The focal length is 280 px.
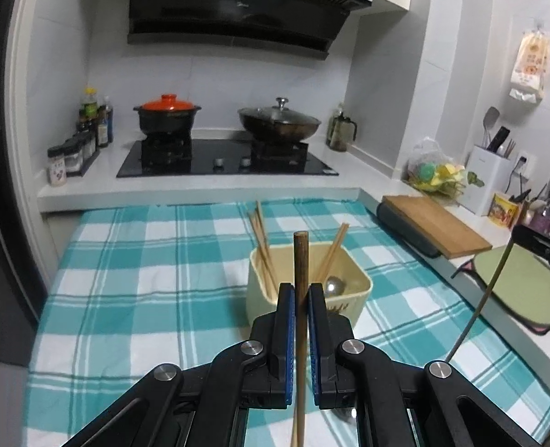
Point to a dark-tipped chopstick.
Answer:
(299, 329)

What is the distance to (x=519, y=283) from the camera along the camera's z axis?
1.590 feet

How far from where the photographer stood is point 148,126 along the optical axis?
849 mm

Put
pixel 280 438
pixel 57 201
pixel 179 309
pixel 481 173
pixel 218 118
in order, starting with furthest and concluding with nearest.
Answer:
pixel 218 118
pixel 481 173
pixel 57 201
pixel 179 309
pixel 280 438

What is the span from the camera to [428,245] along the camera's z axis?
24.92 inches

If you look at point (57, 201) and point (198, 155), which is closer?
point (57, 201)

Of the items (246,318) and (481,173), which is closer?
(246,318)

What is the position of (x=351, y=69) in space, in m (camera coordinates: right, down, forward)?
(0.379, -0.794, 1.256)

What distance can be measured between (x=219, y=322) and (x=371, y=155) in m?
1.022

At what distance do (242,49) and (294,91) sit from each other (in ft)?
1.078

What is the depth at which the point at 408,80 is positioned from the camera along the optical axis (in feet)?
2.966

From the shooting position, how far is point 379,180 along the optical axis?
39.75 inches

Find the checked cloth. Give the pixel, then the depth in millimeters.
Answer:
(127,274), 502 millimeters

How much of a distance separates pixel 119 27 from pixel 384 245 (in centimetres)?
132.5

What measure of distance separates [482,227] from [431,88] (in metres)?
0.576

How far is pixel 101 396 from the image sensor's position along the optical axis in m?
0.278

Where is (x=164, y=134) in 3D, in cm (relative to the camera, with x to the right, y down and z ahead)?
(-38.5, -30.4, 88.7)

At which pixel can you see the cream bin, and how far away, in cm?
(348, 278), 43.6 cm

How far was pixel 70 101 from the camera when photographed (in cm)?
76.8

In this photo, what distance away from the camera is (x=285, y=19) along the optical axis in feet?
3.009
